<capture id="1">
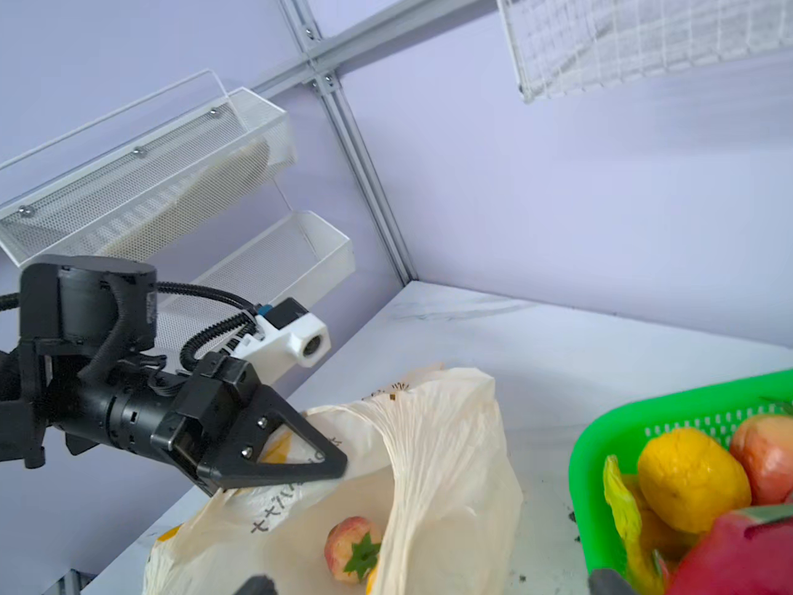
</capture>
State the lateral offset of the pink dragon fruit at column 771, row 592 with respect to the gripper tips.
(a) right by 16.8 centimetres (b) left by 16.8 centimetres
a
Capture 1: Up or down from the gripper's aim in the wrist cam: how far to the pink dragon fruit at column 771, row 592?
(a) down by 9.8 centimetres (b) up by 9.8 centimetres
a
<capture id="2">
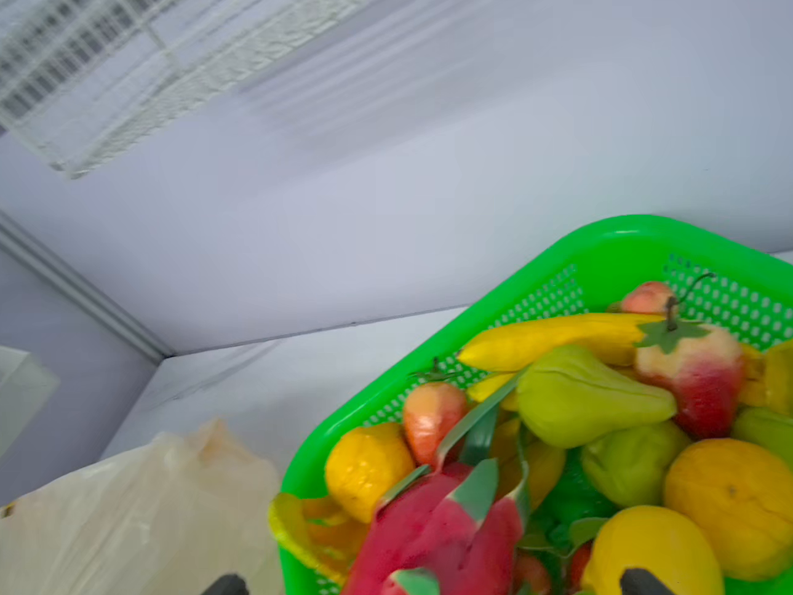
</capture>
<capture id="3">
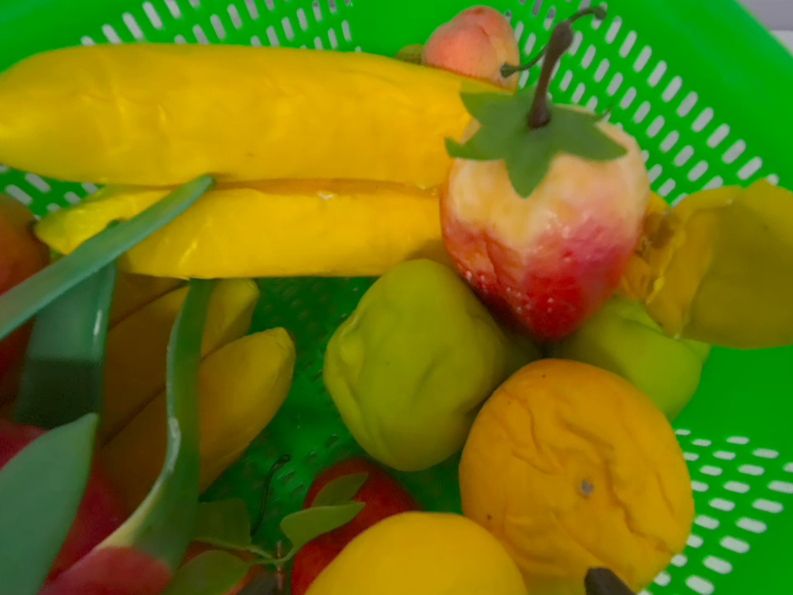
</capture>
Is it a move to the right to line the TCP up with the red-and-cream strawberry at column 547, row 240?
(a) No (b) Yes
b
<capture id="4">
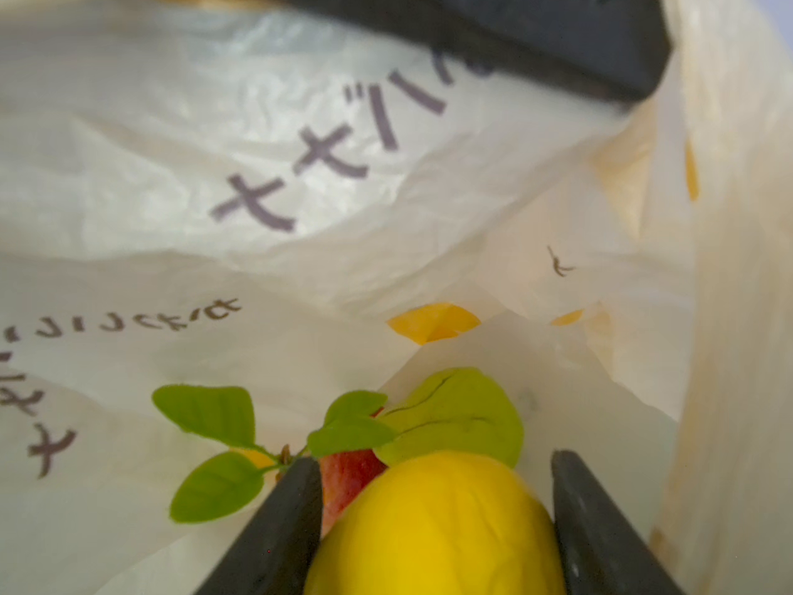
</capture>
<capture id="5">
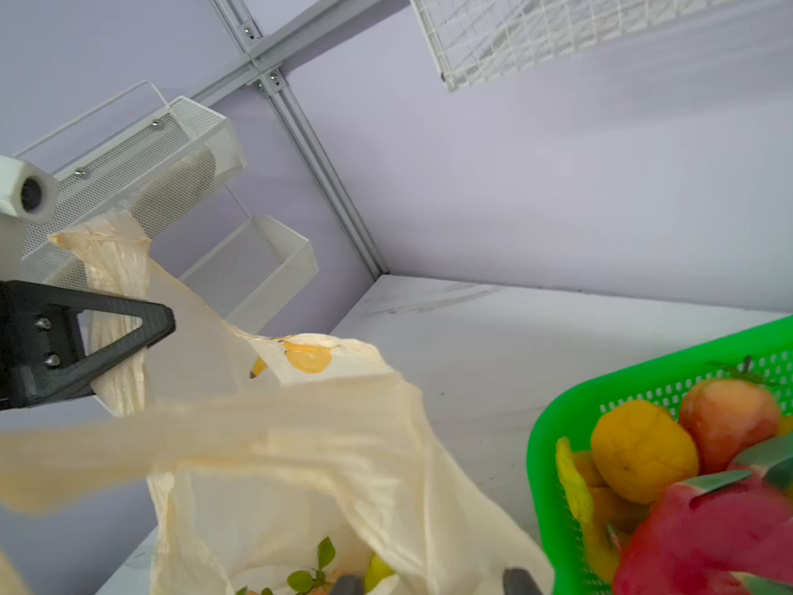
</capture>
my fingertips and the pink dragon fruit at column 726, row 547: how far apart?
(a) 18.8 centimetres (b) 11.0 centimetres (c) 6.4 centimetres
a
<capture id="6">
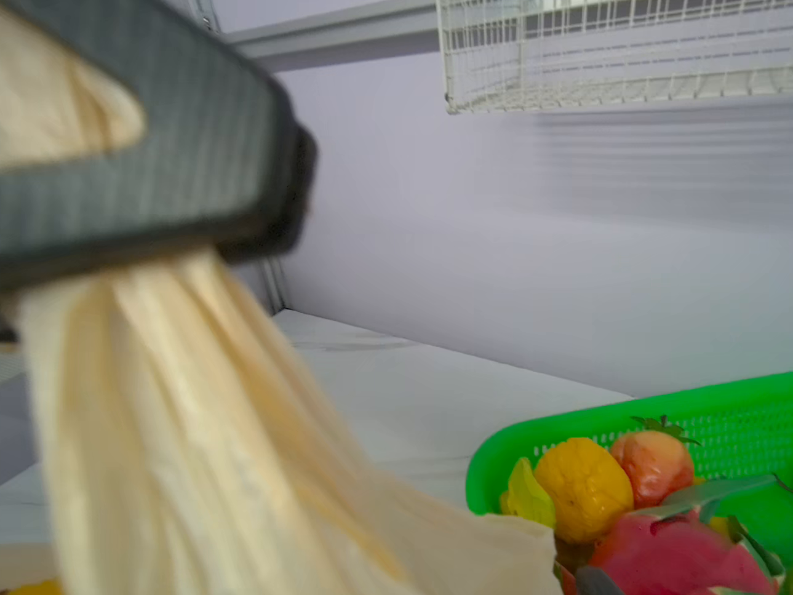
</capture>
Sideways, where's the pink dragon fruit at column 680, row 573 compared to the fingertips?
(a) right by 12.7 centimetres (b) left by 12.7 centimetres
a
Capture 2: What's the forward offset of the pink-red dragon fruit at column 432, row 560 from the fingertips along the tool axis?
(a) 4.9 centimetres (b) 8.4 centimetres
b
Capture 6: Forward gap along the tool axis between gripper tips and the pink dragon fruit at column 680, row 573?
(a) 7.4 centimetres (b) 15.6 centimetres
a
